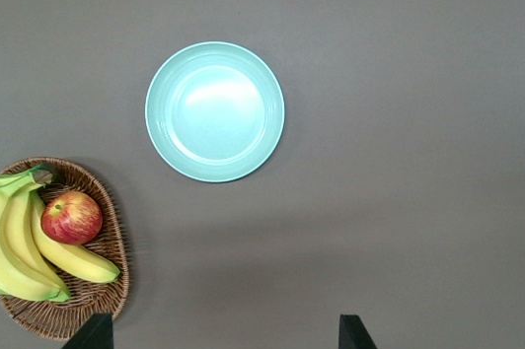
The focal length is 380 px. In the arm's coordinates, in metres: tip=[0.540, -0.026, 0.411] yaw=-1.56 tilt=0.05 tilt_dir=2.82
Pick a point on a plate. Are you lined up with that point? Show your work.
Plate: pixel (214, 100)
Spot straight below the gripper: (249, 181)
Gap right in the image ≈ -0.050 m
Gap up in the image ≈ 0.121 m
Image right, in the arm's axes = (cos(yaw), sin(yaw)) = (cos(-1.56), sin(-1.56)) = (0.011, -1.000)
Image up, in the arm's axes = (-sin(yaw), cos(yaw)) = (1.000, 0.011)
Move = gap right × image right + gap up × image up = -0.050 × (0.011, -1.000) + 0.121 × (1.000, 0.011) = (0.120, 0.051) m
Target = tip + move = (0.540, -0.026) + (0.120, 0.051) = (0.660, 0.025) m
Distance to move = √(0.120² + 0.051²) = 0.130 m
Lined up (within 0.02 m)? 0.130 ≥ 0.02, so no
